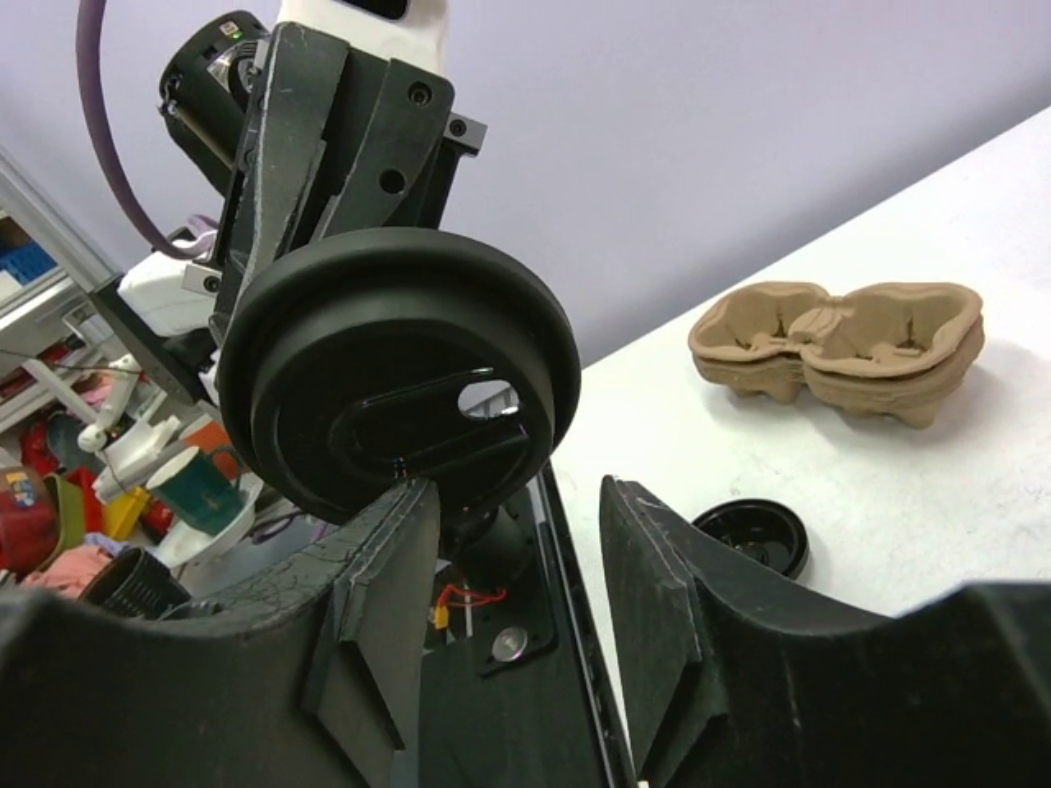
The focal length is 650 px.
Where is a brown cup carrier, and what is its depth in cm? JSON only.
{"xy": [884, 348], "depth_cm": 48.8}
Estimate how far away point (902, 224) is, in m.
0.648
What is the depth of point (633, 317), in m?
0.780
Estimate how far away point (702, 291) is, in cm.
77.1
